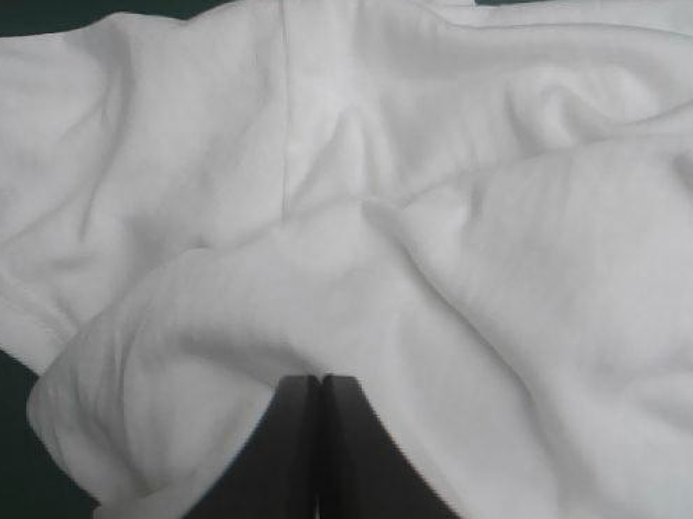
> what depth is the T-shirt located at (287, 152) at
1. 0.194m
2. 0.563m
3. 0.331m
1.
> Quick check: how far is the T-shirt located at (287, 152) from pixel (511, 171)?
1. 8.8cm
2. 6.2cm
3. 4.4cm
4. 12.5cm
2.
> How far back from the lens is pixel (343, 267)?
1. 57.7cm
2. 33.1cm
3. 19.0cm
3.
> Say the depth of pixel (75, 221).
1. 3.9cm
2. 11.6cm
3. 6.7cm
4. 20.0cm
4.
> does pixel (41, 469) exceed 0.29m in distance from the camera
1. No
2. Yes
1.
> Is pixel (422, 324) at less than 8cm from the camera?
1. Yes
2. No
2.
